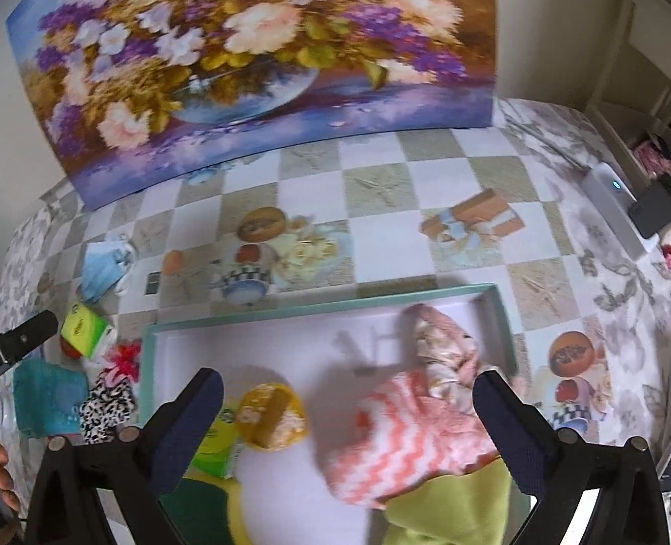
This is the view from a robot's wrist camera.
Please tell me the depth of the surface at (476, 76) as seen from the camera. About 249 mm.
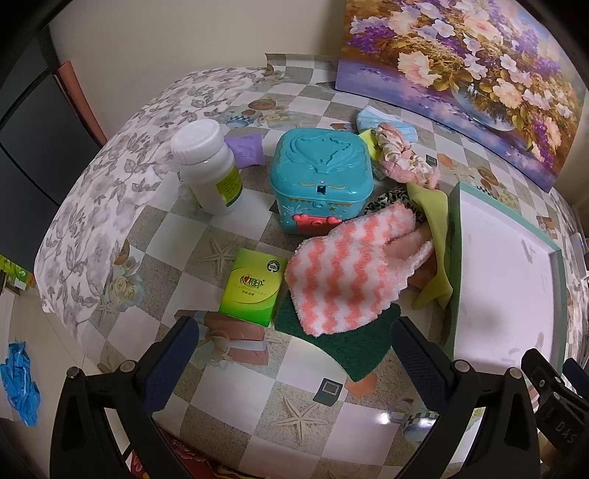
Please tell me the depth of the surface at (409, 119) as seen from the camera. About 328 mm.
